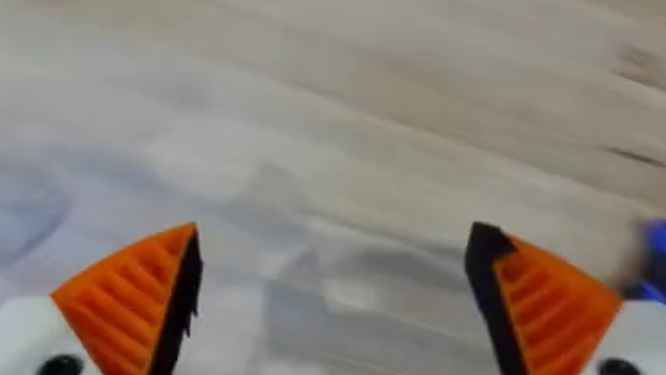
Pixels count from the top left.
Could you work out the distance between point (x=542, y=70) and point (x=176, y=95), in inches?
11.3
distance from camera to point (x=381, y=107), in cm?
46.4
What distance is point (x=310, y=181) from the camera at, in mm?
457
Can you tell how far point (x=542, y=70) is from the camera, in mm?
471
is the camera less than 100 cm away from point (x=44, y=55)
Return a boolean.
true
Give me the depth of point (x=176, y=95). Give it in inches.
18.1
